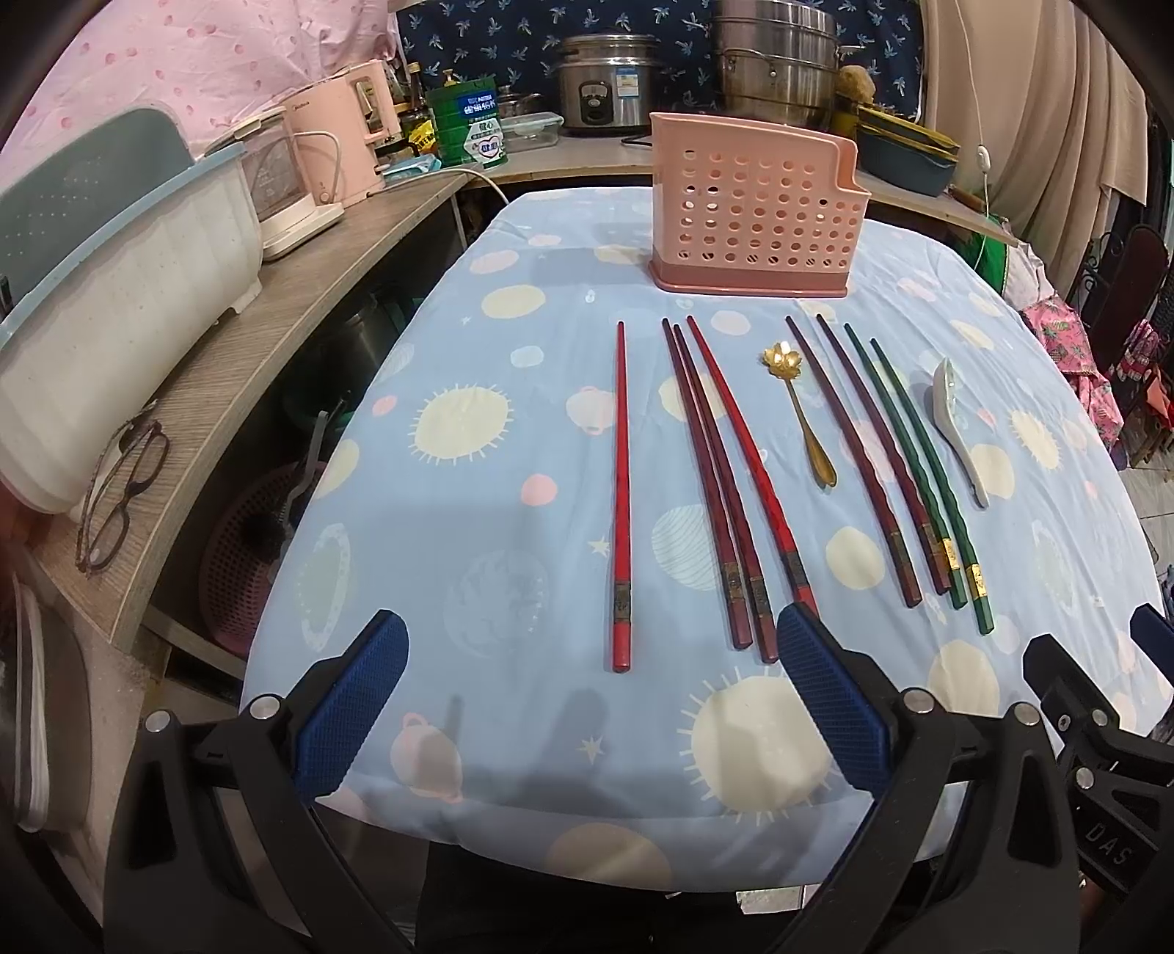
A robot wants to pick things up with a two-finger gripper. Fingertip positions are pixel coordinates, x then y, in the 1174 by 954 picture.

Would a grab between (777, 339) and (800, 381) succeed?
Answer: Yes

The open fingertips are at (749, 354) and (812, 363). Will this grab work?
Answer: Yes

